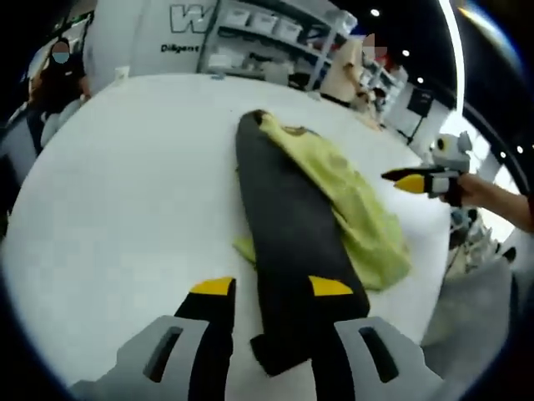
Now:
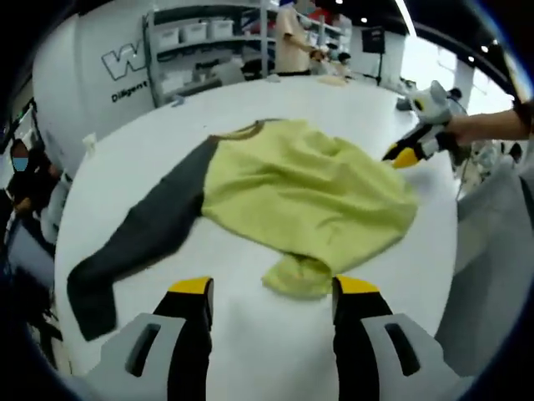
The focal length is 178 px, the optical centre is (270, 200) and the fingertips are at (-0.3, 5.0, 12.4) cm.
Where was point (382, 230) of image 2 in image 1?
[368, 271]
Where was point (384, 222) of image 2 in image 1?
[372, 264]
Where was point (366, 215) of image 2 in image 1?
[359, 249]
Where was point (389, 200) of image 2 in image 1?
[385, 245]
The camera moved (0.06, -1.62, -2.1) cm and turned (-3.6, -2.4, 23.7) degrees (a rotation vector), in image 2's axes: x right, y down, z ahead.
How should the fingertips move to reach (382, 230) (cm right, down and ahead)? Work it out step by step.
In image 1: (368, 271)
Lens distortion: too large to triangulate
Depth by eye ~ 18.4 cm
Right of the camera ~ 13.6 cm
Down from the camera ~ 3.7 cm
From the fingertips = (right, down, depth) - fingertips = (13.6, 3.7, 18.4) - (-0.3, 5.0, 12.4) = (13.9, -1.3, 6.0) cm
Between the fingers? no
